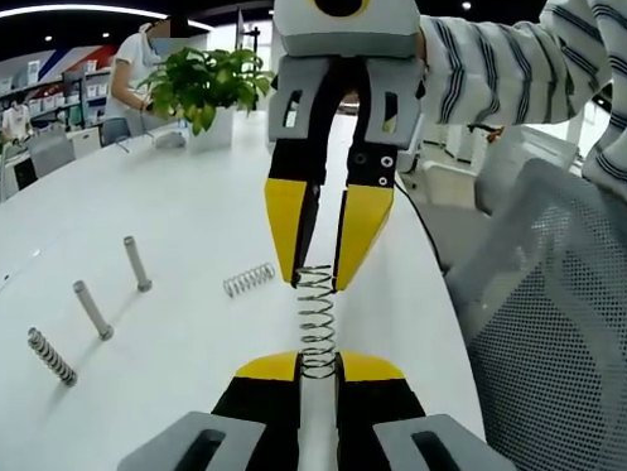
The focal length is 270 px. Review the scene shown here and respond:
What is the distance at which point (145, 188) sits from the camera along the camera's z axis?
464mm

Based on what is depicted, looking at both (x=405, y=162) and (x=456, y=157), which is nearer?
(x=405, y=162)

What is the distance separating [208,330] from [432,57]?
0.294m

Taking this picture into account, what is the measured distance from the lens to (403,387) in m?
0.071

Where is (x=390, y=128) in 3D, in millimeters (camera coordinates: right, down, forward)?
(37, -52, 118)

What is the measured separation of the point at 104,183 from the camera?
1.621 ft

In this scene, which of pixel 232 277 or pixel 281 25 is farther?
pixel 232 277

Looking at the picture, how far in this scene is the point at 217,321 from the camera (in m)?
0.211

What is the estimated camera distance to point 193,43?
445.0cm

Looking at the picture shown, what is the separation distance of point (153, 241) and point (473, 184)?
4.330 ft

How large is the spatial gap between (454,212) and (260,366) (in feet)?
4.178

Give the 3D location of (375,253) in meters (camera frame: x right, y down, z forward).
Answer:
(0.073, 0.021, 0.312)

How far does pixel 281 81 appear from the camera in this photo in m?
0.133

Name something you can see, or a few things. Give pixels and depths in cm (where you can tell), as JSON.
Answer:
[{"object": "potted plant", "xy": [210, 86], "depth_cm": 59.4}, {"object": "mesh chair", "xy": [556, 333]}]

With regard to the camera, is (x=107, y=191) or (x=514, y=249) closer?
(x=514, y=249)

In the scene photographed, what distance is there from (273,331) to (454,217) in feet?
3.715

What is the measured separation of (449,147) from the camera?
445.3 centimetres

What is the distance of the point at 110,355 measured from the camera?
0.159m
